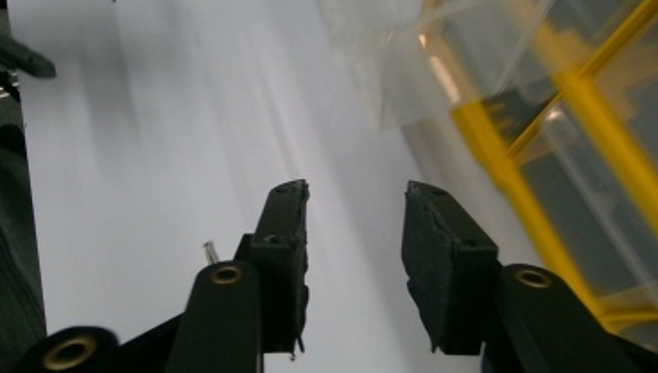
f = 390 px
> Can you tell me whether point 619,248 or point 468,180 is closer to the camera? Reply in plain English.
It's point 619,248.
> Where along the depth axis is point 434,126, counting from the camera? Reply in plain English.
I'd say 33.5 cm.
> distance camera point 630,106
Reply in plain English.
Maybe 18.3 cm.
> I want to know how far point 291,217 is from the camera. Reply in plain English.
8.4 cm.
> Can you tell if point 605,354 is more than 2 cm away from the camera?
Yep
> Point 189,198 — depth? Reply in plain English.
Around 31.8 cm.
> Next, the distance between point 605,354 and point 619,248. Reply in plain English.
18.8 cm
> distance point 291,217 and point 468,180
Reply in plain English.
Close to 26.2 cm.
